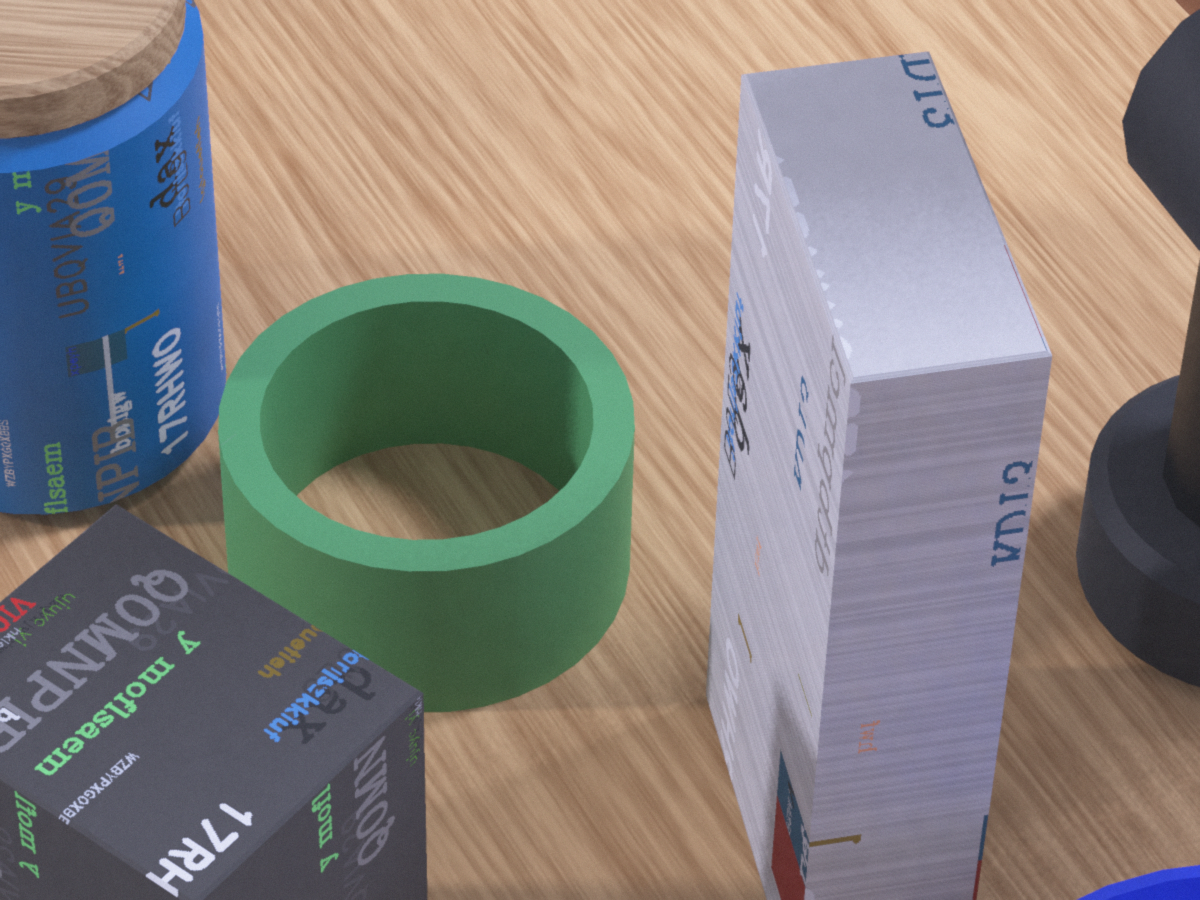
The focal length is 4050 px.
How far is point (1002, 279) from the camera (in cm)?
75.3
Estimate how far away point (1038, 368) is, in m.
0.74
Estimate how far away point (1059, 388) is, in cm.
100.0
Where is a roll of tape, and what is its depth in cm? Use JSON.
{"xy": [435, 391], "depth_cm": 97.0}
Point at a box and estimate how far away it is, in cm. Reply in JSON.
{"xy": [868, 485], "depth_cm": 75.6}
